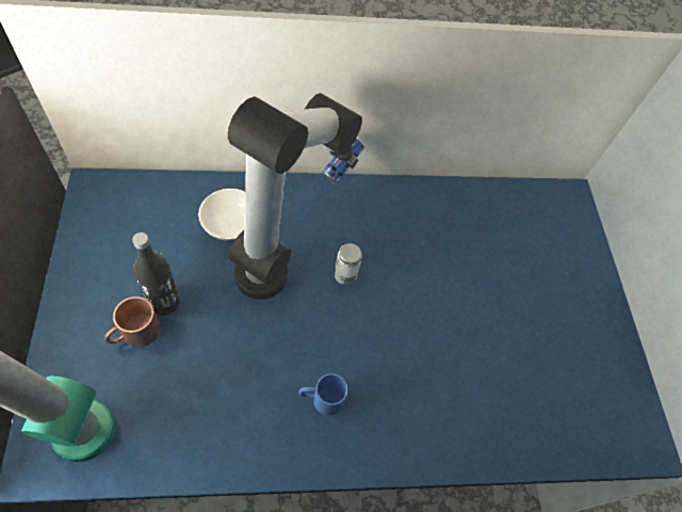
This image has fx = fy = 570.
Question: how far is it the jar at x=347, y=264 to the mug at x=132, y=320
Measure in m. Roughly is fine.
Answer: My estimate is 0.5 meters.

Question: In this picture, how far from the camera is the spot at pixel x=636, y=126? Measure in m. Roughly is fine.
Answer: Maybe 1.5 meters.

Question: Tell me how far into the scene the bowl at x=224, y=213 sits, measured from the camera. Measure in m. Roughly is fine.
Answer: Depth: 1.6 meters.

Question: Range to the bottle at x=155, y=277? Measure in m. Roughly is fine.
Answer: 1.3 meters, roughly.

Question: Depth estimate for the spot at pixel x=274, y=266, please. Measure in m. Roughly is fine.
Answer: It's about 1.4 meters away.

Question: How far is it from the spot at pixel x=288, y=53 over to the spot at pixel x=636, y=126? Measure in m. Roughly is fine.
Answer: It comes to 1.0 meters.

